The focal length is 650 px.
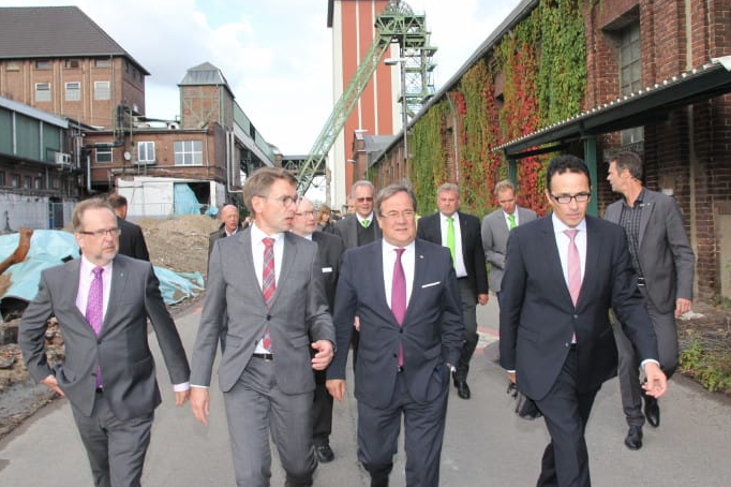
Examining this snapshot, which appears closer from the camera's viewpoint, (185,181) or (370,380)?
(370,380)

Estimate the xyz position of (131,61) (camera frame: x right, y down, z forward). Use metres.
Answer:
(-21.88, -16.99, 60.90)

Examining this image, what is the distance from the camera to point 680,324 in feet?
27.9

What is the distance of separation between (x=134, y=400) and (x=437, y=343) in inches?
63.8

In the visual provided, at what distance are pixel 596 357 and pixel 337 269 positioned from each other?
94.1 inches

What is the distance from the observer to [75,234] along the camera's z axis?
11.5 ft

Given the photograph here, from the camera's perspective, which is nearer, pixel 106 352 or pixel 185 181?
pixel 106 352

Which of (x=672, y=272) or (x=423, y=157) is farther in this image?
(x=423, y=157)

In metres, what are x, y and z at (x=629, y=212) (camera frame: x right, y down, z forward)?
(2.04, -0.24, 4.99)

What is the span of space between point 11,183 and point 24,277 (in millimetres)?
36322

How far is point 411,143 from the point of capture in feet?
99.6

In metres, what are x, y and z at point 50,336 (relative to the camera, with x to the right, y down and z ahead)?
(-4.55, 1.34, 9.58)

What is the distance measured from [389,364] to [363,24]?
7331 cm

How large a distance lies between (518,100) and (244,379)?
44.9 feet

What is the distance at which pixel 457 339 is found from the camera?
12.3 ft

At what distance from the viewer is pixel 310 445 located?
3.57 m

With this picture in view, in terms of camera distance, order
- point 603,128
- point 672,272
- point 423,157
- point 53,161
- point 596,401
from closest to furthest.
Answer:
point 672,272 < point 596,401 < point 603,128 < point 423,157 < point 53,161

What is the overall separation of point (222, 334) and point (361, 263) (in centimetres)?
89

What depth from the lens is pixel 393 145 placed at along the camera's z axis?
1553 inches

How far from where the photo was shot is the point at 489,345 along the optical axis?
300 inches

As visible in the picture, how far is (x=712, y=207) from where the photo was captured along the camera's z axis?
381 inches

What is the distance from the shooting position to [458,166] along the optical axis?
72.1 ft

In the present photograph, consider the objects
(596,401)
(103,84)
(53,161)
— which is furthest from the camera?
(103,84)
